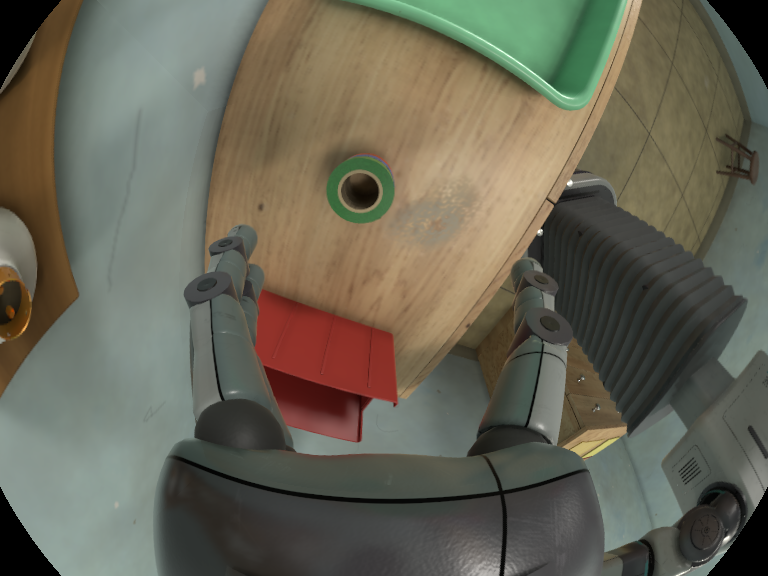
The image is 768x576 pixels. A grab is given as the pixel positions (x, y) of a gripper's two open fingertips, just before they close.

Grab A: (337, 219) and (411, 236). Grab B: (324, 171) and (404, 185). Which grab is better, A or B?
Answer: B

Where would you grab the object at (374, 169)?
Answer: [[325, 169], [400, 200]]

